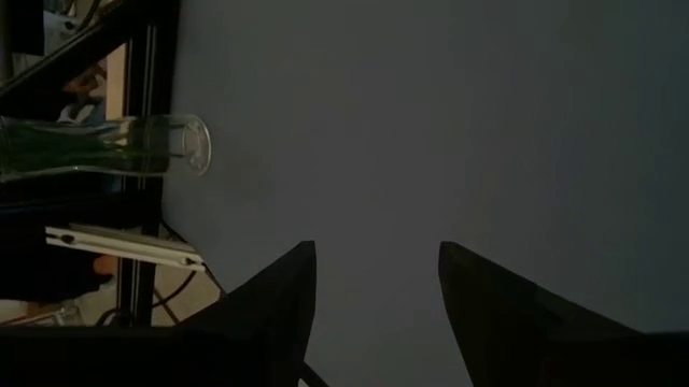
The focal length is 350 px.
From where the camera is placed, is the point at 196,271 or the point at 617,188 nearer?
the point at 617,188

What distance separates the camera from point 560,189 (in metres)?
0.153

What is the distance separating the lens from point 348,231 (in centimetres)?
23.3

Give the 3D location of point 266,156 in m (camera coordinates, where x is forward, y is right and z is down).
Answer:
(0.277, -0.064, -0.031)

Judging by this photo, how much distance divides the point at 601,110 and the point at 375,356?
189 mm

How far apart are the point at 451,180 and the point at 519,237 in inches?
1.69

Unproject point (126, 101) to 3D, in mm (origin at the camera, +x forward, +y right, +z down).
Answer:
(392, -250, -106)

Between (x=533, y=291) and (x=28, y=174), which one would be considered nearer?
(x=533, y=291)

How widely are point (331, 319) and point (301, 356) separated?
173mm

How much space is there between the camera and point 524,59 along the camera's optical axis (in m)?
0.155

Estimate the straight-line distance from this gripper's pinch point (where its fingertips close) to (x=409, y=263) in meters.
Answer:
0.103

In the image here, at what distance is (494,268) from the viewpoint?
0.280 feet

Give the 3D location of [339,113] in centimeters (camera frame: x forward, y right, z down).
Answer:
(22.5, -0.5, -5.3)

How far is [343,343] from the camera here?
249 mm

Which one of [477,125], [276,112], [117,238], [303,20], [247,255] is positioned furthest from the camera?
[117,238]

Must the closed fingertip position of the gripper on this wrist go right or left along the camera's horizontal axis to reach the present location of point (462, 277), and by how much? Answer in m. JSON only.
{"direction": "right", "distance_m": 0.018}

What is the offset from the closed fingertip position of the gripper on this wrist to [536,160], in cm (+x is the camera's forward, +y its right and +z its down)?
(4.8, 7.5, -3.4)

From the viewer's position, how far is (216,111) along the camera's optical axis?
0.313 m

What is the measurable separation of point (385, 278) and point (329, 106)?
0.382 feet

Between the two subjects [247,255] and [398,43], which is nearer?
[398,43]

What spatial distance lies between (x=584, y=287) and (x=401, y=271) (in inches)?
3.66

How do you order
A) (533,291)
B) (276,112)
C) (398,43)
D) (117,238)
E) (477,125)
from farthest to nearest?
(117,238) → (276,112) → (398,43) → (477,125) → (533,291)

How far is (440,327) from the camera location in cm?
19.8

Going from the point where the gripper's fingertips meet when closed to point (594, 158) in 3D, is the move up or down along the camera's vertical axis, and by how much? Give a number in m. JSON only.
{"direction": "up", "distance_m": 0.034}

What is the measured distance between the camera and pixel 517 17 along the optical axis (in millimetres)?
154

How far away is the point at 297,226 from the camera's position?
264mm

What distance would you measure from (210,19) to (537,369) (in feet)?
1.114
